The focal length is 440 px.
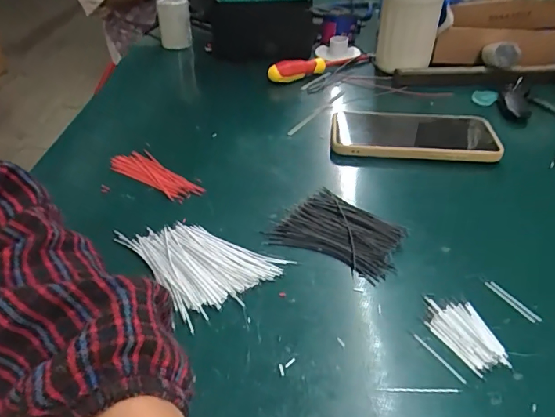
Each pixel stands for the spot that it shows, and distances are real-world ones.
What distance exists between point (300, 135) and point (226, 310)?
0.247 m

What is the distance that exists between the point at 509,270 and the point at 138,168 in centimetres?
33.3

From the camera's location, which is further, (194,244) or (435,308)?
(194,244)

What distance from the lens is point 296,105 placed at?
0.551m

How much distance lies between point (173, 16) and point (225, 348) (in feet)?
1.809

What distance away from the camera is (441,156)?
0.436 metres

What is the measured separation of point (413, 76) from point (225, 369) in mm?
456

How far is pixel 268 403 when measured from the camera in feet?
0.800

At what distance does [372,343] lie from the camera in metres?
0.273

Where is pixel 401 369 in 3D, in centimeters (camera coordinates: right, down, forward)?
(7.3, 9.5, 25.9)

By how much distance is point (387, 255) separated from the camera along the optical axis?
329mm

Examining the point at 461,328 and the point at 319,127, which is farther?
the point at 319,127

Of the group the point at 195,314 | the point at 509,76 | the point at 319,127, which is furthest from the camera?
the point at 509,76

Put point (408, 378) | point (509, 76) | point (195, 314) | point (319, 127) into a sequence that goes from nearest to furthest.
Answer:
point (408, 378) → point (195, 314) → point (319, 127) → point (509, 76)

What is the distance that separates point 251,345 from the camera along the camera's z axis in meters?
0.274

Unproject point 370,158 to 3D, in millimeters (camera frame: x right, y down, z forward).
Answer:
(93, -50, 441)

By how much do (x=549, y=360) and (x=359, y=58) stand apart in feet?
1.572

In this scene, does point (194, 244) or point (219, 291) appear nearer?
point (219, 291)

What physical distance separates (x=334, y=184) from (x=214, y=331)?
0.677 ft

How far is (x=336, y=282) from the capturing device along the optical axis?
313mm

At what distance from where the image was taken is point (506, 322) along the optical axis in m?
0.288

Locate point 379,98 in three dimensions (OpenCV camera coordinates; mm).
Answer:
(127, -137, 549)

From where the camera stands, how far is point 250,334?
0.280 metres
